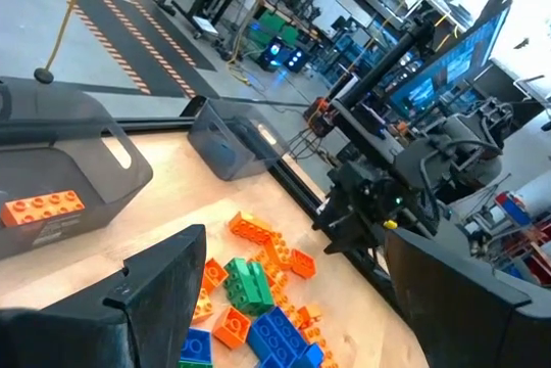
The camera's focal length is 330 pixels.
How much more forward travel do the fingers need to be level with the orange brick near column 22, row 211?

About 18.2 cm.

Checking alignment with the orange brick near column 22, row 211: does the arm go left or right?

Left.

